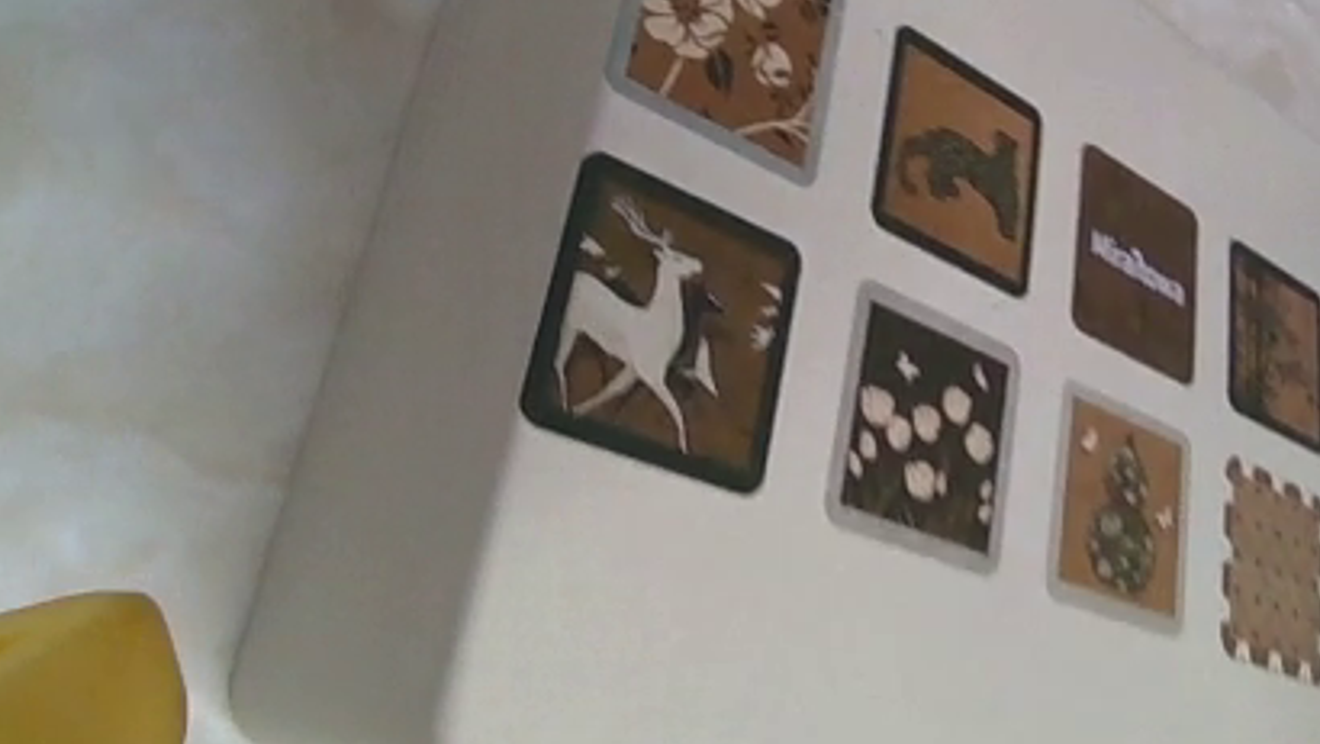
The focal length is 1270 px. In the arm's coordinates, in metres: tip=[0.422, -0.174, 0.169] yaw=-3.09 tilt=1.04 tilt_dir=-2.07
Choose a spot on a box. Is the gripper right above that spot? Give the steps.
Box: at (526, 66)
Going straight down, the gripper lands at: (170, 676)
Error right in the picture ≈ 0.021 m
Error up in the picture ≈ 0.093 m
Picture right, in the arm's axes = (cos(yaw), sin(yaw)) = (cos(-3.09), sin(-3.09)) = (-0.999, -0.052)
Picture up, in the arm's axes = (-sin(yaw), cos(yaw)) = (0.052, -0.999)
Move = error right · picture right + error up · picture up = 0.021 · (-0.999, -0.052) + 0.093 · (0.052, -0.999) = (-0.016, -0.094) m
Goal = tip + move = (0.422, -0.174) + (-0.016, -0.094) = (0.406, -0.268) m
Distance to move = √((-0.016)² + (-0.094)²) = 0.095 m
Lined up (within 0.02 m)? 0.095 ≥ 0.02, so no
